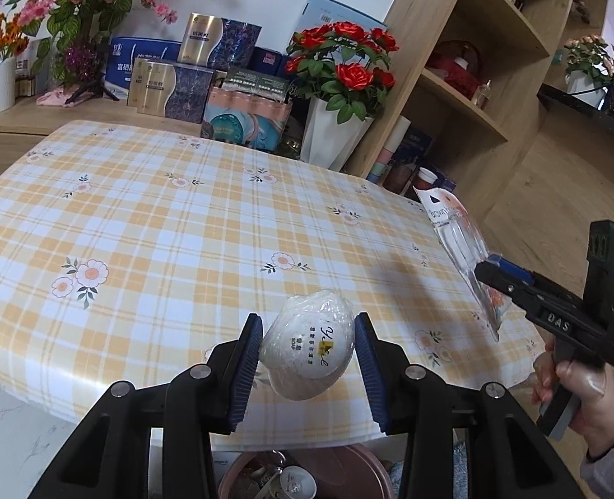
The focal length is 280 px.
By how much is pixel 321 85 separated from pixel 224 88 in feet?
0.877

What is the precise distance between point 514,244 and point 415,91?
65.9 cm

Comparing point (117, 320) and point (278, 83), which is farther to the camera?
point (278, 83)

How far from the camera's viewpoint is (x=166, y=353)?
0.699 feet

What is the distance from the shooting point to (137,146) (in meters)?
0.449

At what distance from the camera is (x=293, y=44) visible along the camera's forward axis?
61.7 cm

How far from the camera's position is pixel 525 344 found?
448mm

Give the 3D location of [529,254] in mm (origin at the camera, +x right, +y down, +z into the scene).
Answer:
(712, 17, 678)

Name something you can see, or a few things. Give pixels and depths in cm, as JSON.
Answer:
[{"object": "pink bin", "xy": [371, 471], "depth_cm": 32.4}, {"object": "wrapped soap", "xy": [308, 350], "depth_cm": 10.9}]

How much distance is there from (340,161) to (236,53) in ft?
1.444

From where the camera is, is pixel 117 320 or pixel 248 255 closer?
pixel 117 320

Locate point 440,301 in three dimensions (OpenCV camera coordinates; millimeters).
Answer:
(233, 92, 439)

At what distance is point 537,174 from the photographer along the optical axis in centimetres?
66.8

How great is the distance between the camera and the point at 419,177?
32.01 inches

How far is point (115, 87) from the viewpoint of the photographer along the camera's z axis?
0.647m

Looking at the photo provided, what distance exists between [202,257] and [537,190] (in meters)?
0.975

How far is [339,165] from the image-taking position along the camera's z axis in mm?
739

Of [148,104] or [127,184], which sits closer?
[127,184]
